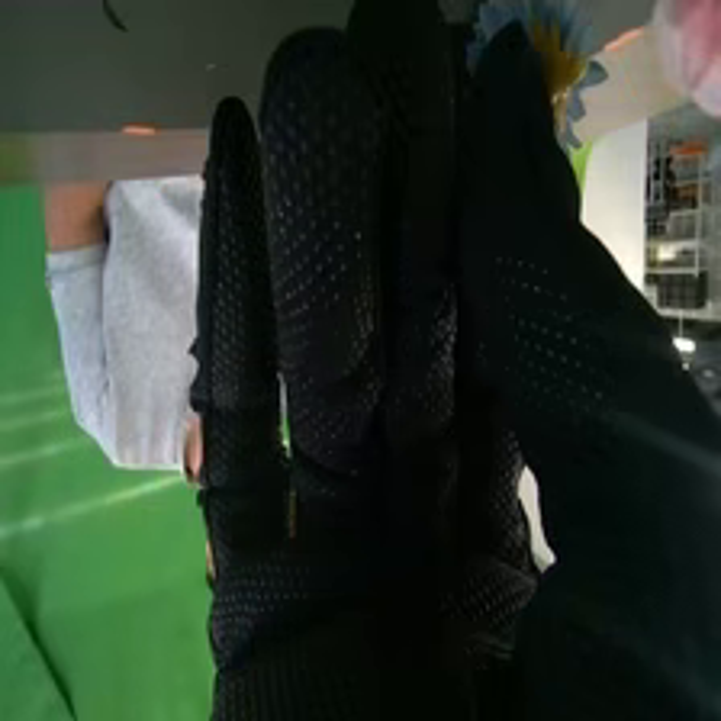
Camera-to-spot at [107, 638] range? Answer in a sentence.
The distance between the lens and the spot at [107, 638] is 113.3 cm.
how far away is the green cloth at [98, 555] from the spot at [91, 355]
Answer in a sentence.
A string stretched from the spot at [91, 355] to the green cloth at [98, 555] would measure 60.9 cm.
How far back from the lens is the green cloth at [98, 555]? Answer in a sentence.
The green cloth at [98, 555] has a depth from the camera of 109.6 cm.
Is the spot at [91, 355] less than 86 cm away from where the picture was taken?
Yep.
Measure how far the spot at [127, 590] and the spot at [85, 461] are from each other. Answer in a sentence.
Measured point to point, the spot at [127, 590] and the spot at [85, 461] are 26.9 cm apart.
